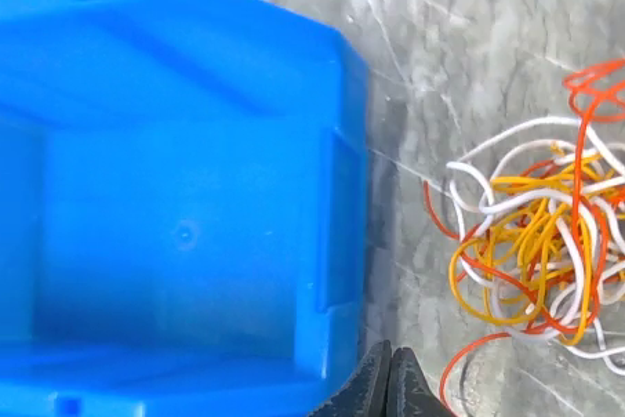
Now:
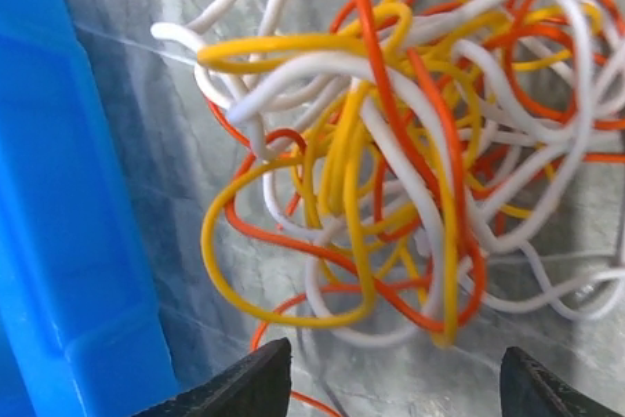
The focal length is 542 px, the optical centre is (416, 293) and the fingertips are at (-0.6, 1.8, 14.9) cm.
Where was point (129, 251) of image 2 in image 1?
[357, 269]
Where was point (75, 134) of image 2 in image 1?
[354, 198]
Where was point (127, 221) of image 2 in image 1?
[361, 252]
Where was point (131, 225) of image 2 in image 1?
[361, 255]
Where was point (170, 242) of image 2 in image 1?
[367, 273]
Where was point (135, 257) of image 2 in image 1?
[359, 274]
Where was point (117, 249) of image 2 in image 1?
[354, 266]
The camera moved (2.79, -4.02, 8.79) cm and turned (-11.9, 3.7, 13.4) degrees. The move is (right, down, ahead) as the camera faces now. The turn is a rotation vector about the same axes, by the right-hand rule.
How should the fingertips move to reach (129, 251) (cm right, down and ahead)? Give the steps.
Same point in image 1: (357, 269)
Lens distortion: small
Corrected for the turn = (357, 269) rotated by (11.9, -3.7, -13.4) degrees = (302, 173)
Parallax in x = 302 − 129 = 173 px
Pixels from centre = 302 − 416 = -114 px
Depth = (focal length × move right − pixels from centre × move ahead) / parallax = (542 × 2.79 − (-114) × 8.79) / 173 = (1512.18 − (-1002.06)) / 173 = 2514.24 / 173 = 14.5 cm
Right of the camera = (x − centre x) × depth / focal length = (129 − 416) × 14.5 / 542 = -7.7 cm
Down from the camera = (y − centre y) × depth / focal length = (251 − 293) × 14.5 / 542 = -1.1 cm
From the fingertips = (right, down, depth) − fingertips = (-7.7, -1.1, 14.5) − (-0.6, 1.8, 14.9) = (-7.1, -2.9, -0.4) cm
Between the fingers? no
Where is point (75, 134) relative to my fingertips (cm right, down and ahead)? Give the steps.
Same point in image 1: (354, 198)
Lens distortion: small
Corrected for the turn = (354, 198) rotated by (11.9, -3.7, -13.4) degrees = (278, 98)
Parallax in x = 278 − 75 = 203 px
Pixels from centre = 278 − 416 = -138 px
Depth = (focal length × move right − pixels from centre × move ahead) / parallax = (542 × 2.79 − (-138) × 8.79) / 203 = (1512.18 − (-1213.02)) / 203 = 2725.2 / 203 = 13.4 cm
Right of the camera = (x − centre x) × depth / focal length = (75 − 416) × 13.4 / 542 = -8.4 cm
Down from the camera = (y − centre y) × depth / focal length = (134 − 293) × 13.4 / 542 = -3.9 cm
From the fingertips = (right, down, depth) − fingertips = (-8.4, -3.9, 13.4) − (-0.6, 1.8, 14.9) = (-7.8, -5.7, -1.5) cm
Between the fingers? no
